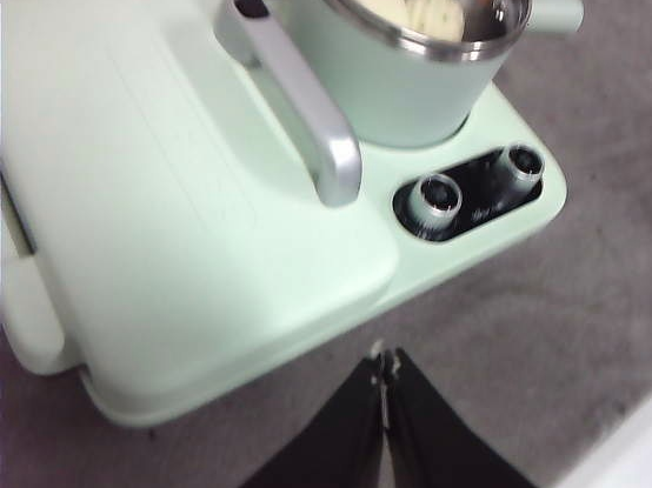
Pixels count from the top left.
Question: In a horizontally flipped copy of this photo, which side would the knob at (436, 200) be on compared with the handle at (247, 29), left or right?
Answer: left

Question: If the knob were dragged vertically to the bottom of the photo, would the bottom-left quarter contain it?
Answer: no

